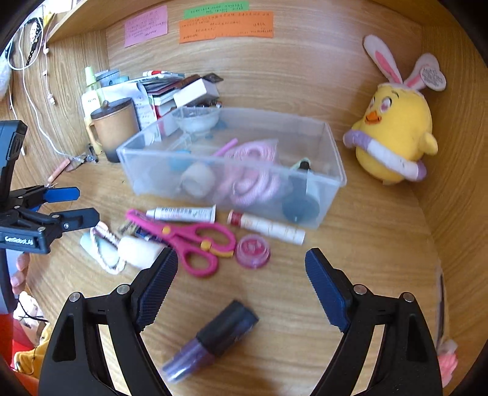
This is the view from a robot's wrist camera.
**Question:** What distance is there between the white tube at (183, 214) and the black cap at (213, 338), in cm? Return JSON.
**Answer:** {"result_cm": 13.6}

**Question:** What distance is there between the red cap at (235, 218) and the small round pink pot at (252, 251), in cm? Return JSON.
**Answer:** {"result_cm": 4.4}

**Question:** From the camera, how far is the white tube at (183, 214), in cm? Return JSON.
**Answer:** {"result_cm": 20.5}

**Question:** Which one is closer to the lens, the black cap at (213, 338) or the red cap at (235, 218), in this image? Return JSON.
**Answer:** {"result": "black cap"}

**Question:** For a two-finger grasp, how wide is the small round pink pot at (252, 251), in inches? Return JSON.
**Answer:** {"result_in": 1.3}

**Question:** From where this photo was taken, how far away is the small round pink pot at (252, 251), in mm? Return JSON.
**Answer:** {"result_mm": 170}

